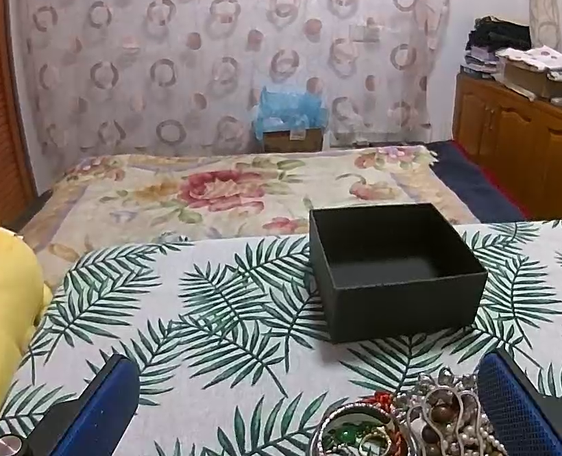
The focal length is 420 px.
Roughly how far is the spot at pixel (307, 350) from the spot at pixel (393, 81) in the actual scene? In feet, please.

Approximately 6.9 ft.

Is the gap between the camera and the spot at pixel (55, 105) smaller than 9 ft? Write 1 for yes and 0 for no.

1

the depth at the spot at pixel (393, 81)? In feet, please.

Approximately 7.0 ft.

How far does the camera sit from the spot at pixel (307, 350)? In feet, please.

Approximately 1.1 ft.

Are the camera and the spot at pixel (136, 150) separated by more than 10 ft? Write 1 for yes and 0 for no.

0

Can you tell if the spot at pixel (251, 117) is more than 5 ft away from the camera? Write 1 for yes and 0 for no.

1

